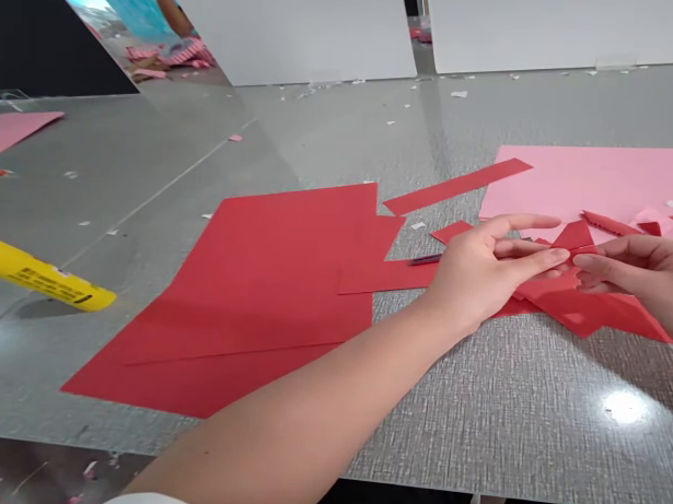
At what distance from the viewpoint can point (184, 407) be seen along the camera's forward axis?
0.978 feet

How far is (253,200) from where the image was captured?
51.4 centimetres

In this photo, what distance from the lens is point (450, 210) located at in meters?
0.392

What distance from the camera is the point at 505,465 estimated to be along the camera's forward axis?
0.590 feet

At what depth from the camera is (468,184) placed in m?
0.422

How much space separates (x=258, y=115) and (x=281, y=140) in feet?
0.576

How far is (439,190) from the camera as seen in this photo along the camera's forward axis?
43.0 cm

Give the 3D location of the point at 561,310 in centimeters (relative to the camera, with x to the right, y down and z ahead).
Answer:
(18.4, 6.4, 24.3)

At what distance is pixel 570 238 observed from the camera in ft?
0.653

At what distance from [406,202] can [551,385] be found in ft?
1.025

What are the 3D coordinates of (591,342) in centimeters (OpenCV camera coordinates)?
(19.3, 9.2, 21.5)

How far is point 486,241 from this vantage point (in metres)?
0.211

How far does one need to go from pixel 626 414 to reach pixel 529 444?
7.2cm

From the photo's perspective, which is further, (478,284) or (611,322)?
(611,322)

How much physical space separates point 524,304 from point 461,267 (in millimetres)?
108

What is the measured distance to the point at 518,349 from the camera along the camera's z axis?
0.767ft

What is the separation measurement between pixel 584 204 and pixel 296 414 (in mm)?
379

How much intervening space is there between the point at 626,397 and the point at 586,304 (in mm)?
96

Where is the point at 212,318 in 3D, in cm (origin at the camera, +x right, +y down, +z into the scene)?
(-10.3, 8.0, 35.3)
